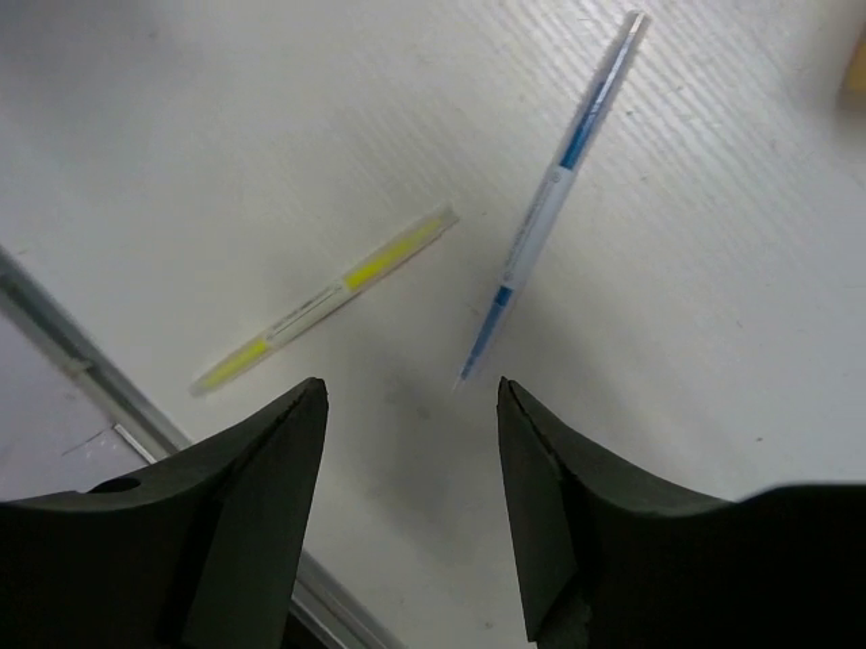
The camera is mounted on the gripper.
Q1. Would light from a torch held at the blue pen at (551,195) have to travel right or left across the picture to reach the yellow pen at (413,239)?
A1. left

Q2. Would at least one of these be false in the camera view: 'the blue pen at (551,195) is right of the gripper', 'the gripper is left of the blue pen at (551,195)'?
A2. no

